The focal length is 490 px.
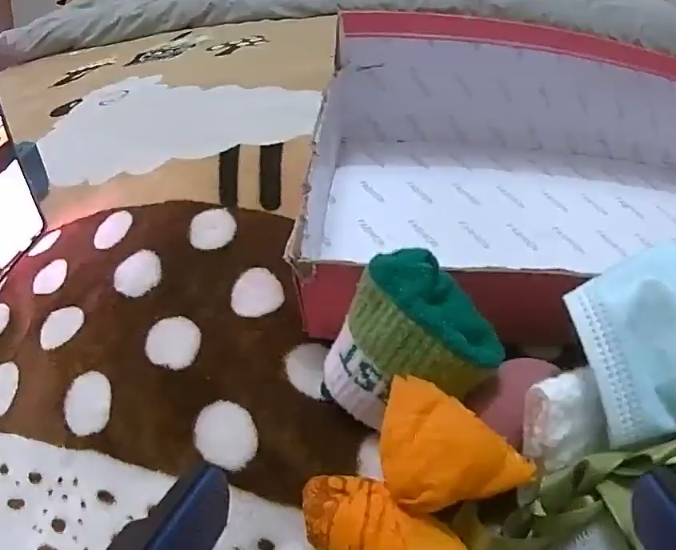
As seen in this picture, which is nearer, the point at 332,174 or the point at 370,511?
the point at 370,511

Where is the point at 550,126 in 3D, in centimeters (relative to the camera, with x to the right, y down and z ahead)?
(13.9, -10.4, 29.8)

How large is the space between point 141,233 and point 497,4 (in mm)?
838

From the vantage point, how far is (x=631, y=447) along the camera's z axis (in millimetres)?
123

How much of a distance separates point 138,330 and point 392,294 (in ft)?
0.415

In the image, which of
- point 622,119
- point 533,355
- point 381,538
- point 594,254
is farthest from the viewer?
point 622,119

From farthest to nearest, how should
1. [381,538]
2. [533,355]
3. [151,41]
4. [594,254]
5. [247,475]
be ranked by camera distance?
1. [151,41]
2. [594,254]
3. [533,355]
4. [247,475]
5. [381,538]

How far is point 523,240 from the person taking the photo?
0.247 m

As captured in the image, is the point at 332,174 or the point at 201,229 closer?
the point at 201,229

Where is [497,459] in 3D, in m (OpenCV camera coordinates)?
(0.042, 0.050, 0.121)

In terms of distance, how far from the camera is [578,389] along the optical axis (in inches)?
5.20

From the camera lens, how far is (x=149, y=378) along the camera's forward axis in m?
0.193

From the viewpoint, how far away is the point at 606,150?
0.995ft

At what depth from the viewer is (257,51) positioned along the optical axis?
61.9 cm

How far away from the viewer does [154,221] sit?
0.267 meters

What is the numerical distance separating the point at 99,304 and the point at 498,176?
0.784ft

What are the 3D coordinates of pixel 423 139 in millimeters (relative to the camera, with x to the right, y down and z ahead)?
(55, -92, 319)

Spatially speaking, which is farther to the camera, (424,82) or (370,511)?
(424,82)

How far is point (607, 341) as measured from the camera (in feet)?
0.424

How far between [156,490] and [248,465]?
3.6cm

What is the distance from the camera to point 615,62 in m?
0.253

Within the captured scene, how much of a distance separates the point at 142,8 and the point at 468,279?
1.006 meters

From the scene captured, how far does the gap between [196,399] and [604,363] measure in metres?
0.149
